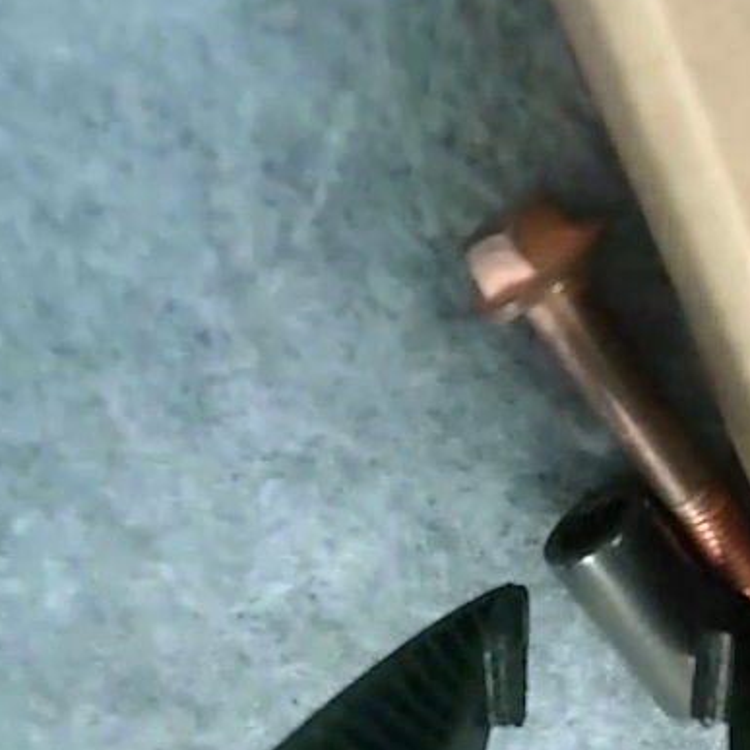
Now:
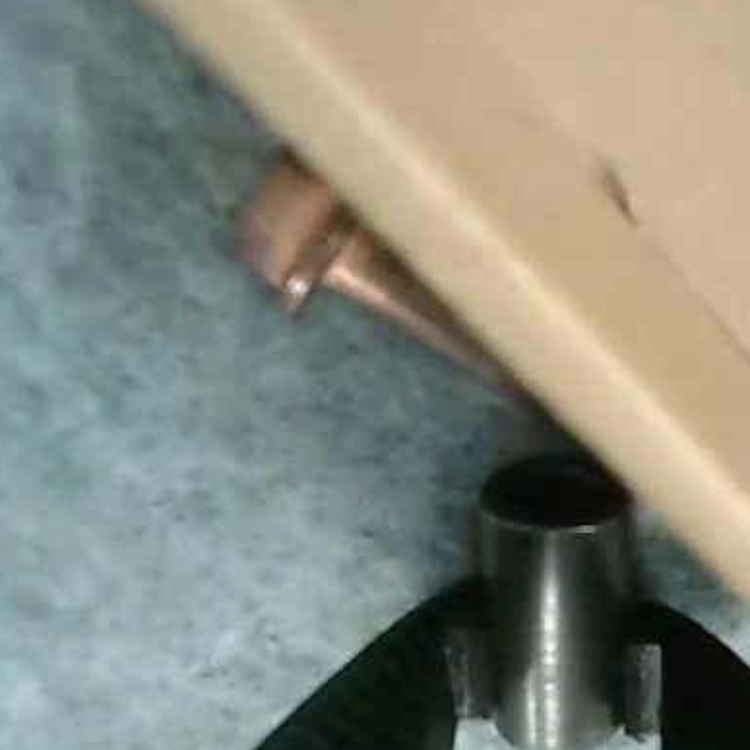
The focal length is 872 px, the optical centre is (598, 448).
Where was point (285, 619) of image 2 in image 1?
[332, 583]
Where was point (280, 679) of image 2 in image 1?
[303, 635]
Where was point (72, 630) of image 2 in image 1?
[132, 547]
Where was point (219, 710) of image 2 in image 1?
[236, 651]
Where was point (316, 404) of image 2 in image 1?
[435, 410]
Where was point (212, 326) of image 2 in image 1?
[378, 326]
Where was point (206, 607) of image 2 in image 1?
[267, 556]
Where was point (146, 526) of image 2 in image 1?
[246, 473]
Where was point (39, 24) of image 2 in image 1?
[340, 60]
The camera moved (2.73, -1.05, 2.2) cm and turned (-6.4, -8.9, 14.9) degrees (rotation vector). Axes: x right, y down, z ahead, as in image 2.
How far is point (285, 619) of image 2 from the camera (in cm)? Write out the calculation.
Same point in image 1: (332, 583)
Lens distortion: small
Without the rotation = (332, 583) rotated by (6.4, 8.9, -14.9) degrees = (505, 526)
Shift in x = 505 - 285 = 220 px
Pixels from centre = 505 - 598 = -93 px
Depth = (focal length * move right - pixels from centre * move ahead) / shift = (872 * 2.73 - (-93) * 2.2) / 220 = (2380.56 - (-204.6)) / 220 = 2585.16 / 220 = 11.8 cm
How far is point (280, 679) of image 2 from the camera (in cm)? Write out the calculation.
Same point in image 1: (303, 635)
Lens distortion: small
Without the rotation = (303, 635) rotated by (6.4, 8.9, -14.9) degrees = (492, 580)
Shift in x = 492 - 280 = 212 px
Pixels from centre = 492 - 598 = -106 px
Depth = (focal length * move right - pixels from centre * move ahead) / shift = (872 * 2.73 - (-106) * 2.2) / 212 = (2380.56 - (-233.2)) / 212 = 2613.76 / 212 = 12.3 cm
